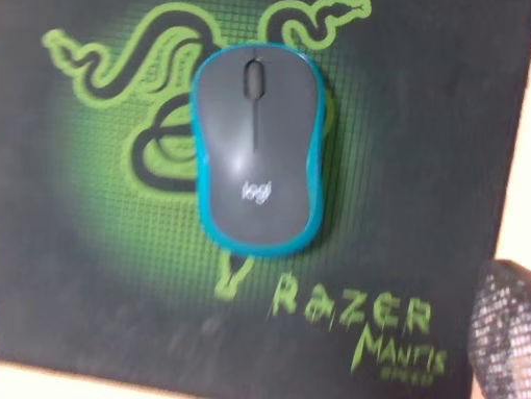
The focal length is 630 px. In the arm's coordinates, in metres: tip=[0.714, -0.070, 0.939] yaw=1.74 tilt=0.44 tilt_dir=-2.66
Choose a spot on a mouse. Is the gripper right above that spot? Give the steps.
Mouse: pixel (257, 96)
Where the gripper would land: (250, 226)
Gap right in the picture ≈ 0.003 m
Gap up in the picture ≈ 0.055 m
Picture right, in the arm's axes = (cos(yaw), sin(yaw)) = (cos(1.74), sin(1.74)) = (-0.168, 0.986)
Picture up, in the arm's axes = (-sin(yaw), cos(yaw)) = (-0.986, -0.168)
Move = gap right · picture right + gap up · picture up = 0.003 · (-0.168, 0.986) + 0.055 · (-0.986, -0.168) = (-0.055, -0.006) m
Goal = tip + move = (0.714, -0.070) + (-0.055, -0.006) = (0.659, -0.076) m
Distance to move = √((-0.055)² + (-0.006)²) = 0.055 m
Lined up (within 0.02 m)? 0.055 ≥ 0.02, so no
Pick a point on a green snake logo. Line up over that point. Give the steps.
Green snake logo: pixel (176, 34)
Where the gripper would land: (250, 226)
Gap right in the picture ≈ -0.037 m
Gap up in the picture ≈ 0.088 m
Picture right, in the arm's axes = (cos(yaw), sin(yaw)) = (cos(1.74), sin(1.74)) = (-0.168, 0.986)
Picture up, in the arm's axes = (-sin(yaw), cos(yaw)) = (-0.986, -0.168)
Move = gap right · picture right + gap up · picture up = -0.037 · (-0.168, 0.986) + 0.088 · (-0.986, -0.168) = (-0.081, -0.051) m
Goal = tip + move = (0.714, -0.070) + (-0.081, -0.051) = (0.633, -0.121) m
Distance to move = √((-0.081)² + (-0.051)²) = 0.096 m
Lined up before the move (within 0.02 m)? 0.096 ≥ 0.02, so no
